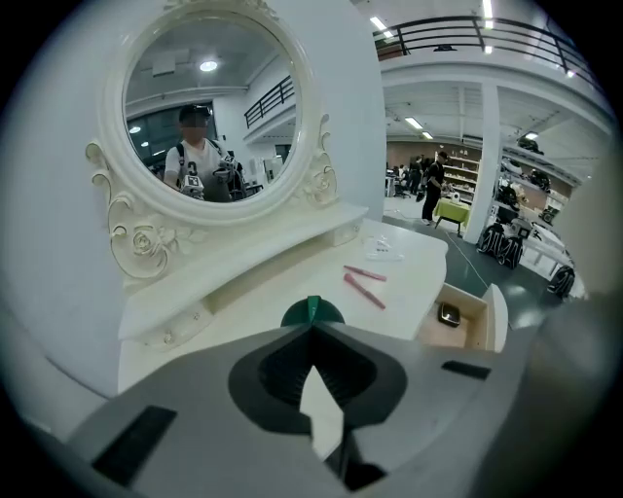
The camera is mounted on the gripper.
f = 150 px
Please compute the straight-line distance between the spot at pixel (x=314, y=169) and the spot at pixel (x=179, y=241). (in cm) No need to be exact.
43 cm
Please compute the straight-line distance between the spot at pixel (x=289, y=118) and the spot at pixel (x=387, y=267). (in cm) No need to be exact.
419 cm
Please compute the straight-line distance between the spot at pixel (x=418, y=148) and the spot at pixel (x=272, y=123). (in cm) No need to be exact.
473 cm
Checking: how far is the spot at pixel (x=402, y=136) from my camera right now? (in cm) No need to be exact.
385 cm
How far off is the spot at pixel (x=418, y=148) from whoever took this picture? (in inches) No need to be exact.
146 in
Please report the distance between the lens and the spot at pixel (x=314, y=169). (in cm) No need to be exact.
44 cm
